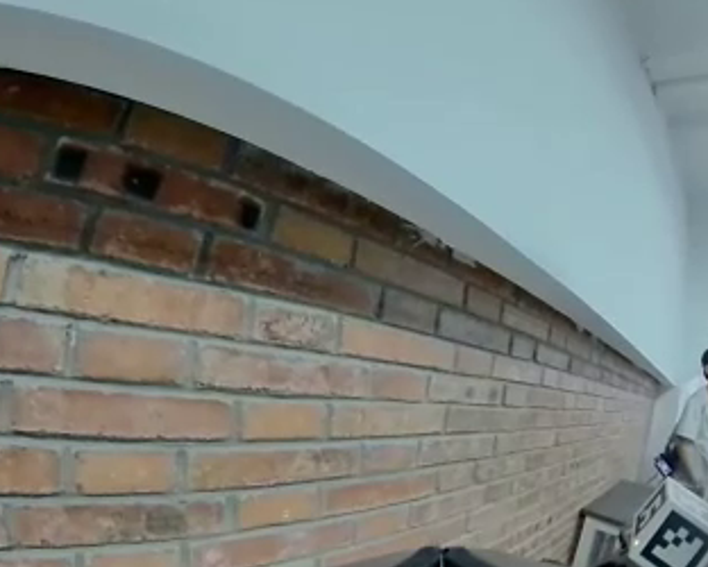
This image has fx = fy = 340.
[INFO] the surface at 359,504 or the surface at 432,429 in front: surface at 359,504
[INFO] relative depth the surface at 652,207 wrt the surface at 559,182 (cm): 54.5
[INFO] sensor-to-surface at 543,286 distance (cm): 59.8
[INFO] measured depth of the surface at 561,470 (cm): 85.5
[INFO] the surface at 559,182 distance from the surface at 652,207 (cm): 99.6
[INFO] the surface at 484,504 depth estimate (cm): 61.8
[INFO] the surface at 432,429 to the surface at 561,470 straight line (cm): 70.1
